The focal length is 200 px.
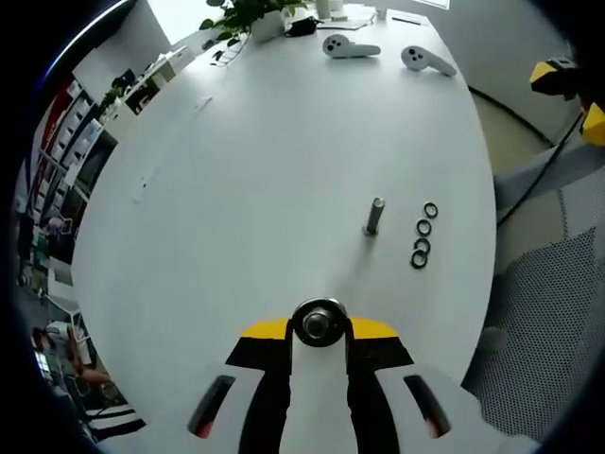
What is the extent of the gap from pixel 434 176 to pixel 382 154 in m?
0.071

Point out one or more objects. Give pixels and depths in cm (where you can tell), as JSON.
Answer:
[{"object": "mesh chair", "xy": [539, 331]}, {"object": "metal threaded stud", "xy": [374, 216], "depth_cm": 16.0}, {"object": "potted plant", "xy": [253, 14]}, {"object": "white table", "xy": [246, 189], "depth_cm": 24.0}]

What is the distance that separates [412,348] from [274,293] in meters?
0.151

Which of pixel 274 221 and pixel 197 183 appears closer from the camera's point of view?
pixel 274 221

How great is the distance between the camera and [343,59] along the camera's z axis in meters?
0.335

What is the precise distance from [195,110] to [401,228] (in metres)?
0.505

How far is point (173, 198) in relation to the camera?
0.861 feet

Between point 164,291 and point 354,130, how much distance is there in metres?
0.348

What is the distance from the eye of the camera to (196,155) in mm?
286

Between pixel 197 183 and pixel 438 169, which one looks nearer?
pixel 438 169

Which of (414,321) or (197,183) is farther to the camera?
(197,183)

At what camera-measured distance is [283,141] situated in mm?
258

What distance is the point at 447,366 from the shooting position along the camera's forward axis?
0.141 metres

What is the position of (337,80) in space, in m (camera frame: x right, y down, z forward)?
(0.038, -0.283, 0.299)

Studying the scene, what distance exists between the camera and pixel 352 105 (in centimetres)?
26.7

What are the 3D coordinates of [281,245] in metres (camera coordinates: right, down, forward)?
(-0.038, 0.015, 0.209)

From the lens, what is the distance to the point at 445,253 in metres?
0.180

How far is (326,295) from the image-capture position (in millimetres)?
186
